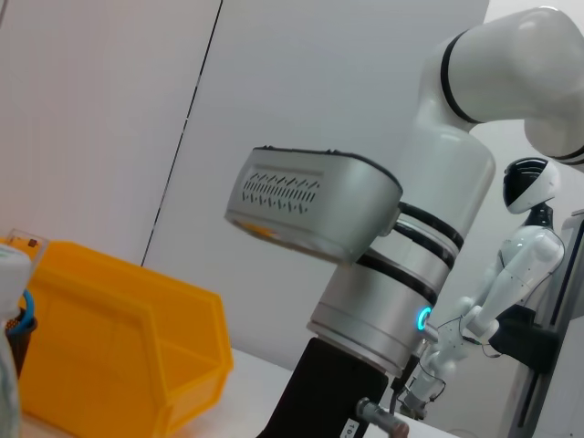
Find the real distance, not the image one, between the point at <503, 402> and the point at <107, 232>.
1901 millimeters
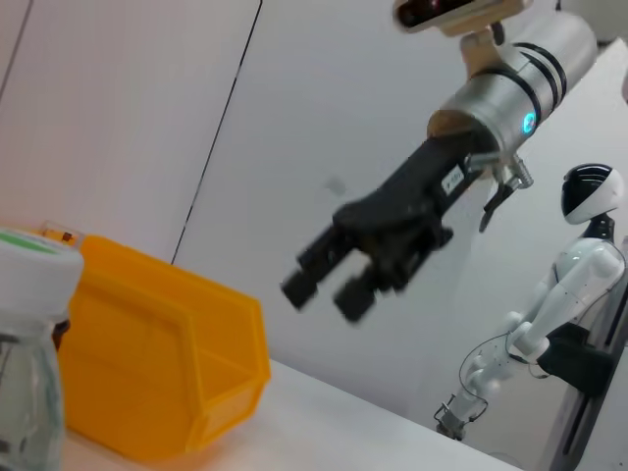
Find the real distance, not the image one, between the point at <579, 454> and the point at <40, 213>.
1763 millimeters
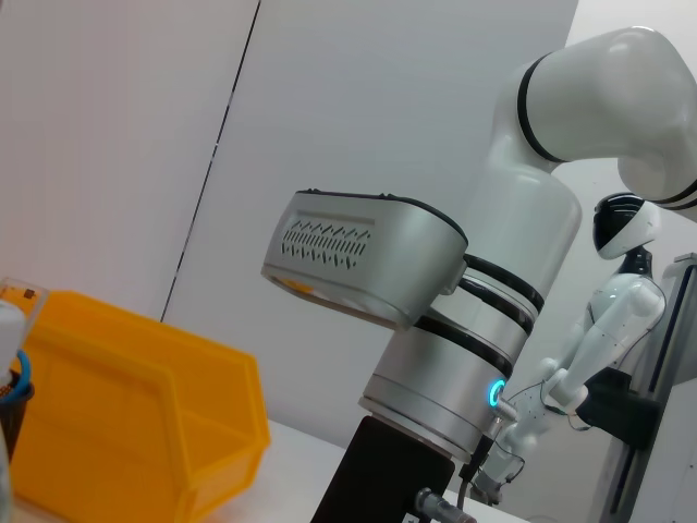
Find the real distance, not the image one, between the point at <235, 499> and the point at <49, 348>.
214 millimeters
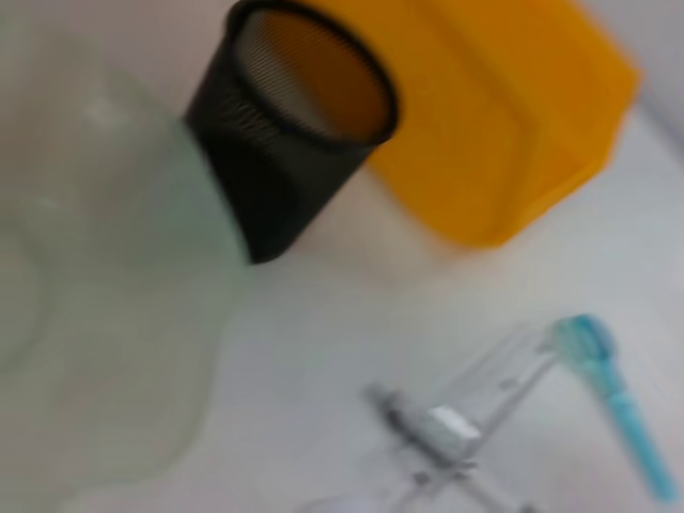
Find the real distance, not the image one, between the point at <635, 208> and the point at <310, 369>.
383 millimeters
